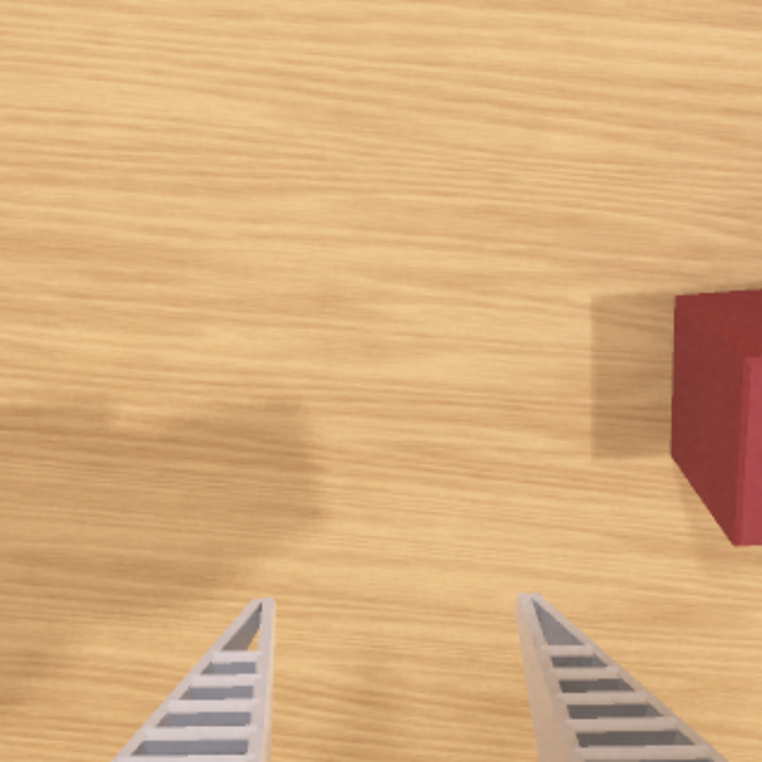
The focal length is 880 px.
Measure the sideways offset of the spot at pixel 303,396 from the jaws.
1.6 centimeters to the left
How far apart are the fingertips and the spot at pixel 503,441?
8.7 centimeters
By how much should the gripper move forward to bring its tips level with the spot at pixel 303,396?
7.9 centimeters
